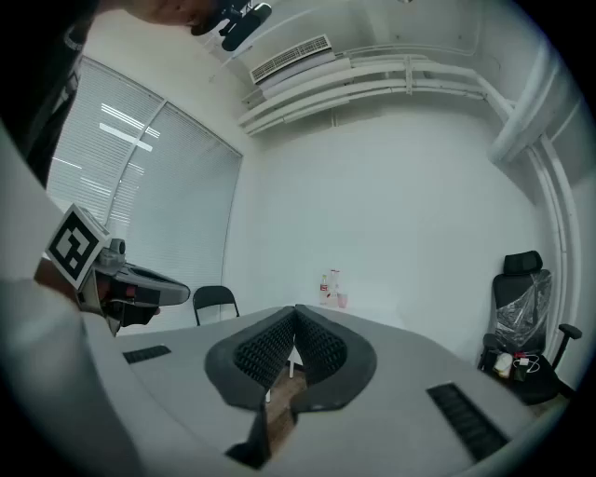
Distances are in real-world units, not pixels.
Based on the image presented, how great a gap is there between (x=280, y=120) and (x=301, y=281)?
1.91 meters

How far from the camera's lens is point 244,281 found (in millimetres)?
1559

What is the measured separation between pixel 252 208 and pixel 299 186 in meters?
0.69

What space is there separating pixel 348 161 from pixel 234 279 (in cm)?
174.0

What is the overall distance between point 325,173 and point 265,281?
127.6 cm

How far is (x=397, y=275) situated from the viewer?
90.9 cm

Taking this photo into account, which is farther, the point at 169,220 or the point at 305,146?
the point at 305,146

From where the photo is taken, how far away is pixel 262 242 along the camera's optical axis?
155.0 centimetres

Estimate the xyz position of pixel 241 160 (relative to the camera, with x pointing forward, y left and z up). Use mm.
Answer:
(1644, 719, 995)

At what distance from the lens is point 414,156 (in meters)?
0.96

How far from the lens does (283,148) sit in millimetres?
1721

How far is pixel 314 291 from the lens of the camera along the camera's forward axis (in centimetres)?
118.2

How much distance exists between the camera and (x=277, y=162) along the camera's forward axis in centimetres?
170.6

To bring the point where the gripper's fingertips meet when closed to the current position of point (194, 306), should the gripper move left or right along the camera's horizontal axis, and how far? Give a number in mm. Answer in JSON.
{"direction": "left", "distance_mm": 892}

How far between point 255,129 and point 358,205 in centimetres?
171.3

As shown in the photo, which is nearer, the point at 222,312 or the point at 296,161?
the point at 222,312

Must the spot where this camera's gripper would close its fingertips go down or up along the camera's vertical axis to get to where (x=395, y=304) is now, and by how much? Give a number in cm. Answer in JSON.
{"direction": "down", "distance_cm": 45.4}

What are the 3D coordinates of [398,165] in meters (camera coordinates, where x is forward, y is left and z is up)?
(1.026, -0.912, 0.642)

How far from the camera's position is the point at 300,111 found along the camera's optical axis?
1.34m

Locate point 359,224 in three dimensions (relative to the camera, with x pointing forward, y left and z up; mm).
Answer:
(1109, -525, 98)

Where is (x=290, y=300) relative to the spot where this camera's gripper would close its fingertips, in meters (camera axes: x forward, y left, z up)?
(1.158, 0.055, -0.551)

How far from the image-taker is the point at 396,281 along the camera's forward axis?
903mm

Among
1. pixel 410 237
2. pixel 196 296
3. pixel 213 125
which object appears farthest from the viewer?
pixel 213 125

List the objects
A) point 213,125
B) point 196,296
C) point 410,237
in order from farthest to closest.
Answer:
point 213,125, point 196,296, point 410,237

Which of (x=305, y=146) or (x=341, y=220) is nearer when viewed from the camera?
(x=341, y=220)

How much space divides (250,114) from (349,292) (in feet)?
7.44

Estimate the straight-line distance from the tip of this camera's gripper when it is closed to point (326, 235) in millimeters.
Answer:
1155
